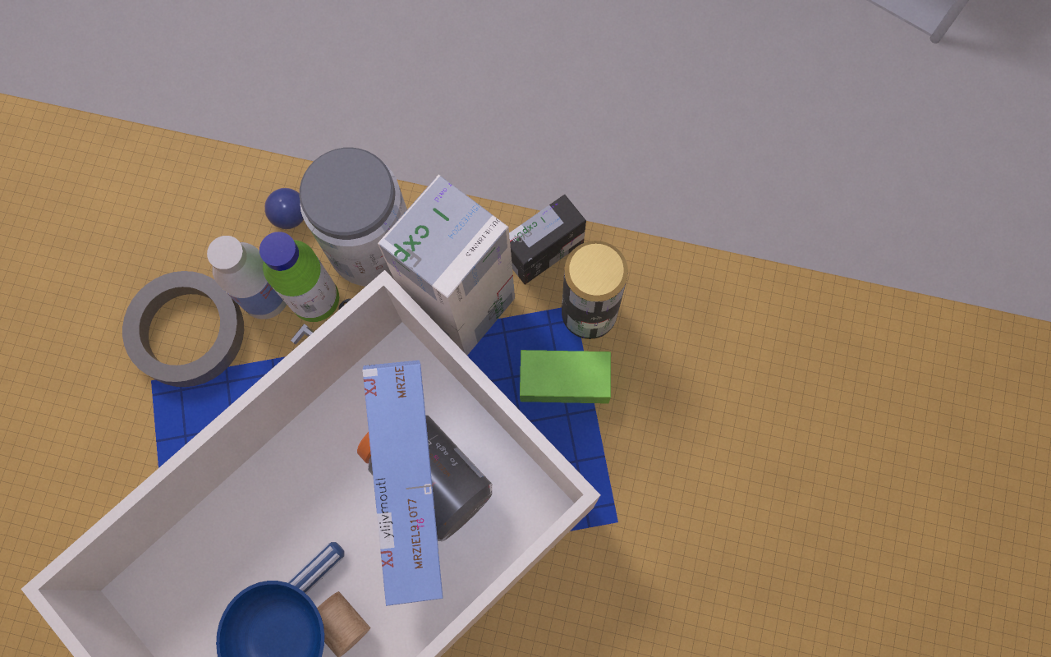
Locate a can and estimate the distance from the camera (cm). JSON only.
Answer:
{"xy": [593, 288], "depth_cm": 83.4}

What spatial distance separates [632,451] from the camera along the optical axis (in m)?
0.934

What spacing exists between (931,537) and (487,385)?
428mm

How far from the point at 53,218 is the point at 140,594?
0.381 meters

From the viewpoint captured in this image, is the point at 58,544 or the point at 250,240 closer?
the point at 58,544

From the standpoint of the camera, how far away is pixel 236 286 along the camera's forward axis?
0.880 meters

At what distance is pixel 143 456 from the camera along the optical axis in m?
0.940

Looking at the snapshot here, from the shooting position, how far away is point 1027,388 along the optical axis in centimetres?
94.3

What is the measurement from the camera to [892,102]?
6.394 ft

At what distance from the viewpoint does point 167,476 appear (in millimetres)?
817

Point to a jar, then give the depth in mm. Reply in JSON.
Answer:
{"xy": [351, 210], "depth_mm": 849}

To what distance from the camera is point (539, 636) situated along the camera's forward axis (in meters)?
0.893

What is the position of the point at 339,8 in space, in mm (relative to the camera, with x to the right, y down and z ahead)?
(-371, -638, 2021)

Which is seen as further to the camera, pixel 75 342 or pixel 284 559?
pixel 75 342

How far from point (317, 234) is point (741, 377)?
16.12 inches

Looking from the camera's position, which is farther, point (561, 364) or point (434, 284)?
point (561, 364)

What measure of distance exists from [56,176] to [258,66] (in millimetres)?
1044

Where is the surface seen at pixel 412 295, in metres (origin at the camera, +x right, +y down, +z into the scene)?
(-0.097, -0.029, 0.874)

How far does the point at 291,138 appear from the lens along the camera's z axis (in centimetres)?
194.9
